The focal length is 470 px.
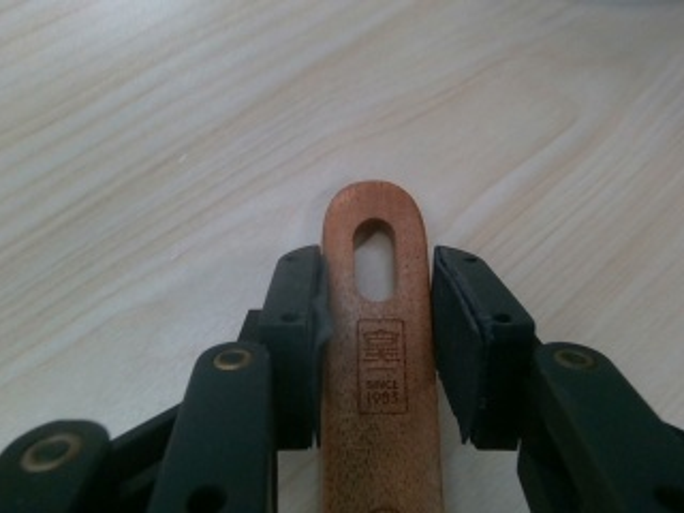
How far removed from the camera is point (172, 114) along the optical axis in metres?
0.127

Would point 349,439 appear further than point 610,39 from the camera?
No

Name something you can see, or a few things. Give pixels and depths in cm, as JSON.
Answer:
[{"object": "pale wood-grain tabletop", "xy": [95, 161], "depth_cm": 12.2}, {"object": "flat reddish-brown wooden handle", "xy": [379, 362], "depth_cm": 8.8}]

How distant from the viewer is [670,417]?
11.5 centimetres

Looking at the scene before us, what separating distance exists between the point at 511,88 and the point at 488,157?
0.082 ft

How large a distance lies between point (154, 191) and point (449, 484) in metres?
0.102

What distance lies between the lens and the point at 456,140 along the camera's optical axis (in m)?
0.133

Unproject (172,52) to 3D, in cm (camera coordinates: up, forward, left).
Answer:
(5.9, 13.3, 4.9)

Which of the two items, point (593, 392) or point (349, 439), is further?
point (349, 439)

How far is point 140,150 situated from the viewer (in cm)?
12.3

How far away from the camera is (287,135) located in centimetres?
12.9

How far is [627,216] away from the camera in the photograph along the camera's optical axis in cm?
13.0

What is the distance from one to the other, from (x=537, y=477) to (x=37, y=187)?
12.9cm

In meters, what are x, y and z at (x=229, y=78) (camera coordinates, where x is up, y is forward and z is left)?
(0.051, 0.132, 0.032)

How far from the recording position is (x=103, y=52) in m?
0.131

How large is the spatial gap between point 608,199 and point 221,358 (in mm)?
117

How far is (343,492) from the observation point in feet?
0.258

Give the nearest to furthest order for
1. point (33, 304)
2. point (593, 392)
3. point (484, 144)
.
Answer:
point (593, 392) → point (33, 304) → point (484, 144)
